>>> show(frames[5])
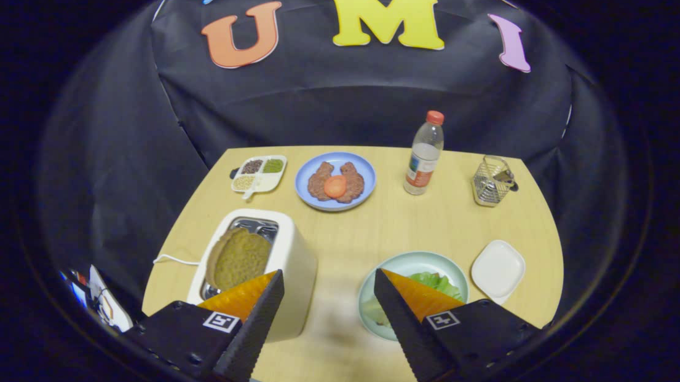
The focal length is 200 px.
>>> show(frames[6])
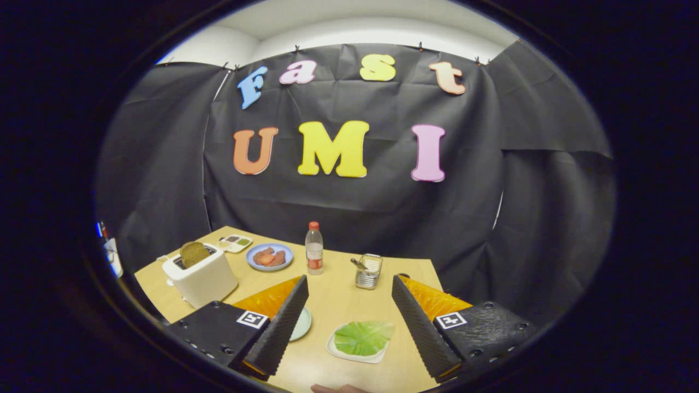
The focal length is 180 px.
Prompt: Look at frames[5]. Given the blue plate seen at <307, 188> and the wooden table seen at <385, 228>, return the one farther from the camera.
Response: The blue plate.

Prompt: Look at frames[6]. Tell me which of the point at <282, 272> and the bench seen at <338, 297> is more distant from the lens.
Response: The point at <282, 272>.

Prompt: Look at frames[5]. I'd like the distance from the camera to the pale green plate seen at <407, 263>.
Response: 32.9 cm.

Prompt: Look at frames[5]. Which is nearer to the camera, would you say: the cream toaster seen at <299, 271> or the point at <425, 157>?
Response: The cream toaster seen at <299, 271>.

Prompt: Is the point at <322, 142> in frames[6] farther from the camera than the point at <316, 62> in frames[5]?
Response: Yes.

